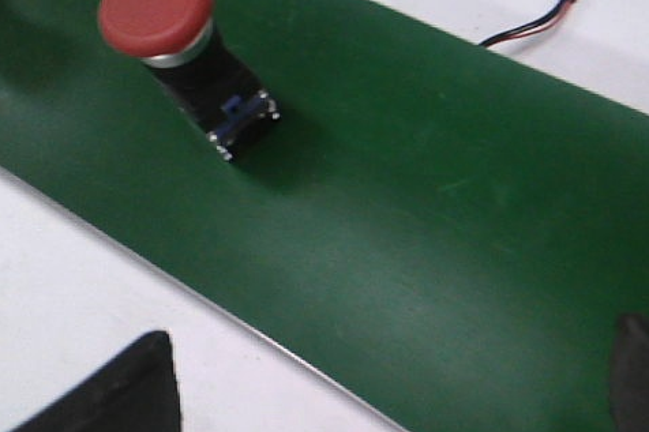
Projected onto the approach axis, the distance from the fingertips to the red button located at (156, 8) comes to 112 millimetres.
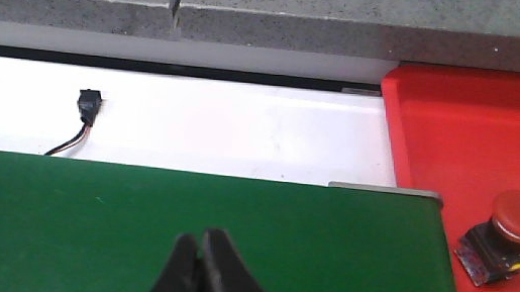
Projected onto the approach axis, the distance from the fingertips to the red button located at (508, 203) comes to 207 millimetres.
